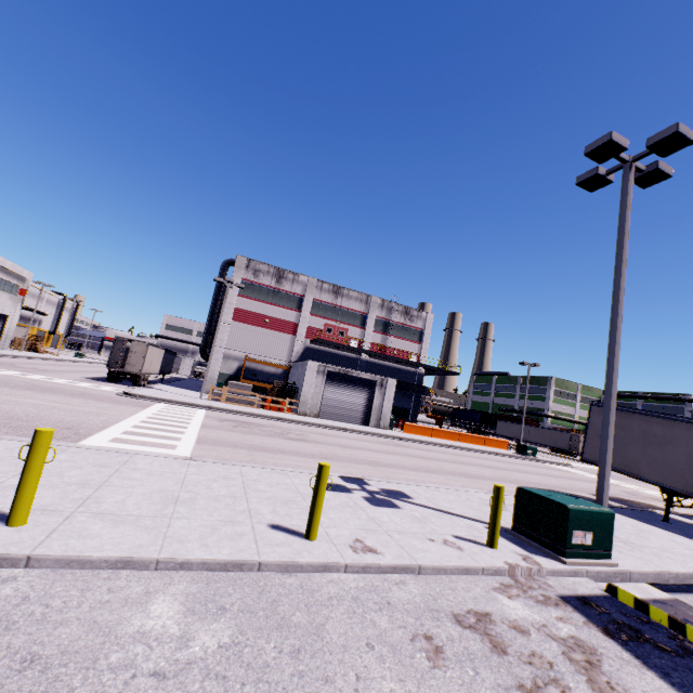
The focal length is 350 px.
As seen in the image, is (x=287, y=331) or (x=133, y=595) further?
(x=287, y=331)

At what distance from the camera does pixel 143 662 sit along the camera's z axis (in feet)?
9.57

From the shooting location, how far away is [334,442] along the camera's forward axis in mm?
19469

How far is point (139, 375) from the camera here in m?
30.5

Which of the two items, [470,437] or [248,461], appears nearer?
[248,461]

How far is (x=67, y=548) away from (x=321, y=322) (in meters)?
36.2

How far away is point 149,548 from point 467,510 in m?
7.71

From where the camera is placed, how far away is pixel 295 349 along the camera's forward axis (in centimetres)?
3844

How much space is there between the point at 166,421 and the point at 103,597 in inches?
524

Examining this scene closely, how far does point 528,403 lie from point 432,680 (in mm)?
85942

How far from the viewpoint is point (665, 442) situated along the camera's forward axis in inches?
532

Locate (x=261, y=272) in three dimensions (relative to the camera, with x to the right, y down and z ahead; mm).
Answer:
(-9307, -8121, 37938)

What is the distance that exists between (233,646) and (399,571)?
284 centimetres

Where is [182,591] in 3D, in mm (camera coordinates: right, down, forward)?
(-1856, 2775, 3920)

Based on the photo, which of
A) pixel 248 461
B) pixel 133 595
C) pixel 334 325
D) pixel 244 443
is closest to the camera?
pixel 133 595

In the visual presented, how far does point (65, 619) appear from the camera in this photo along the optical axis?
10.5ft

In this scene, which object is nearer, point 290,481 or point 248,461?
point 290,481

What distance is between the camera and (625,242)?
28.6ft

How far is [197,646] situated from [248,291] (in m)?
36.5

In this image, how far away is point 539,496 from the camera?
24.5 feet

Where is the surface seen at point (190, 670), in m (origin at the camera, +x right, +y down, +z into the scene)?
(-1.32, 2.73, 2.92)

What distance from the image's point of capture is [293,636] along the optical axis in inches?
140

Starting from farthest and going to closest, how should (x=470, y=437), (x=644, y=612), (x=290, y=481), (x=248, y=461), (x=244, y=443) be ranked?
(x=470, y=437) → (x=244, y=443) → (x=248, y=461) → (x=290, y=481) → (x=644, y=612)
